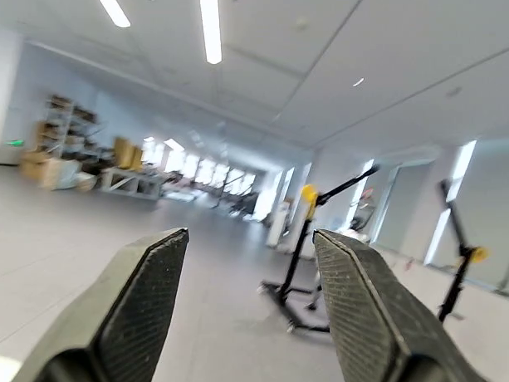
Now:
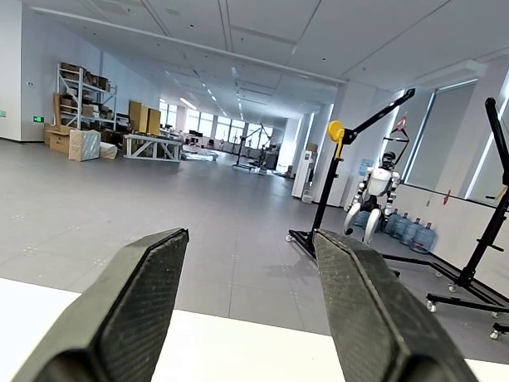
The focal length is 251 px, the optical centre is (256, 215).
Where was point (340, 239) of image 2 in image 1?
on the gripper
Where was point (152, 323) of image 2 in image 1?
on the gripper
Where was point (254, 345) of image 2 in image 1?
out of view
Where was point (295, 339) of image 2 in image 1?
out of view
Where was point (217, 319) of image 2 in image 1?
out of view
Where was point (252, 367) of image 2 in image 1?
out of view
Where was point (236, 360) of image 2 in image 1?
out of view
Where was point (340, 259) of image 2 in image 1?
on the gripper
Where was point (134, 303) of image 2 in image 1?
on the gripper
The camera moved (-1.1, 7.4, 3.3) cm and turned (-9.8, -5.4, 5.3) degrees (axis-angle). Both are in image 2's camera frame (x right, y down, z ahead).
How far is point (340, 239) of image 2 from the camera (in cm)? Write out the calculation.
Same point in image 1: it moves with the camera, so can't triangulate
Estimated depth ≈ 8.2 cm
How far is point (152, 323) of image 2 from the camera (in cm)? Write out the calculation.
Same point in image 1: it moves with the camera, so can't triangulate
Estimated depth ≈ 7.0 cm
